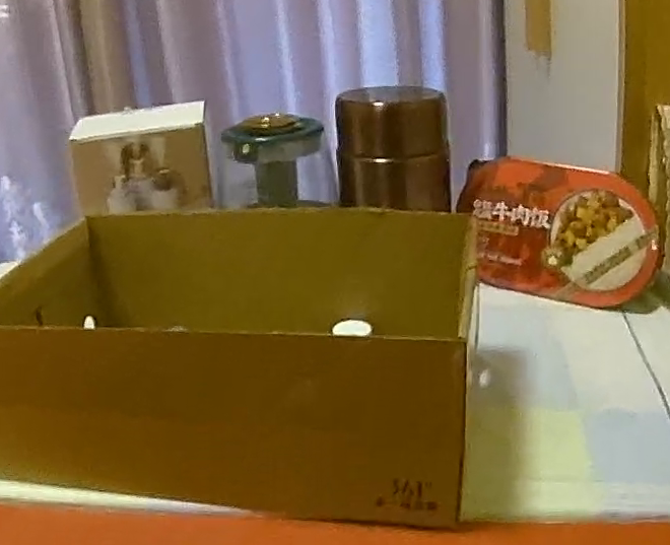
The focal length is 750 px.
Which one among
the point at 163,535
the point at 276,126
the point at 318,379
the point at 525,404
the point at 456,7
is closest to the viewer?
the point at 318,379

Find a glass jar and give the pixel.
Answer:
(275, 159)

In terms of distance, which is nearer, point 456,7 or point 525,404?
point 525,404

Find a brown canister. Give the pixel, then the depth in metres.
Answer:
[390, 147], 0.708 metres

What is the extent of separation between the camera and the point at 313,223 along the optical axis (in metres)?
0.596

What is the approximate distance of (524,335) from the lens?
25.94 inches

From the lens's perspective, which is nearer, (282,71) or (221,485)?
(221,485)

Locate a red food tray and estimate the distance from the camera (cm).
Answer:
(564,230), 70.5 cm

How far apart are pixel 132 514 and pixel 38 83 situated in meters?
1.421

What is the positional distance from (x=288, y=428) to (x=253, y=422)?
2.1 cm

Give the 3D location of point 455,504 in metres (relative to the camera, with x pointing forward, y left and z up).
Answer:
(0.424, -0.072, -0.133)

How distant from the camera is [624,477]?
1.534 feet

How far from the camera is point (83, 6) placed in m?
1.501

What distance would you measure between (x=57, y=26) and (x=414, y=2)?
762mm

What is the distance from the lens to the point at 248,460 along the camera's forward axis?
17.29 inches

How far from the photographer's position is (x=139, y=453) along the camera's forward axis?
455 mm

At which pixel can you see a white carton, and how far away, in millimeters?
(143, 157), 706 millimeters

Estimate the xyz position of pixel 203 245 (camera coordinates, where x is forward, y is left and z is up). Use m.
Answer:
(0.622, 0.107, 0.024)

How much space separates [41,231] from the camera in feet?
5.762

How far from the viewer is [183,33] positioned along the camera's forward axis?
1.563 meters

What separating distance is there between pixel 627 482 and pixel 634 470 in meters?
0.016
